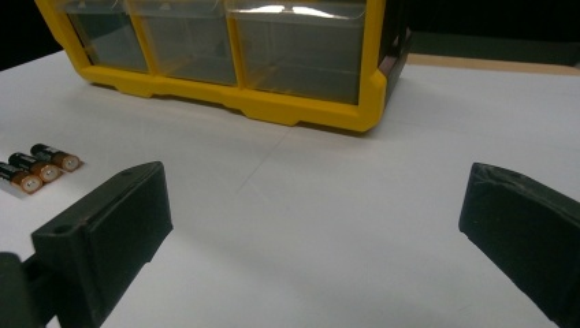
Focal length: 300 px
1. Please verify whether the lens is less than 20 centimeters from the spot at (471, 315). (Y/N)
Y
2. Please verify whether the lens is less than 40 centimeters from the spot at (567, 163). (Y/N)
Y
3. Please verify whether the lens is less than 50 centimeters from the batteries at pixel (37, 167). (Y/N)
Y
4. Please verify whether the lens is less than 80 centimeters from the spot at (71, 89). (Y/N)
Y
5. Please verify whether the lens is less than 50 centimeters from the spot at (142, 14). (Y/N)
Y
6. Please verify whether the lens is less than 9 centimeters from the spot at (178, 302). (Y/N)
N
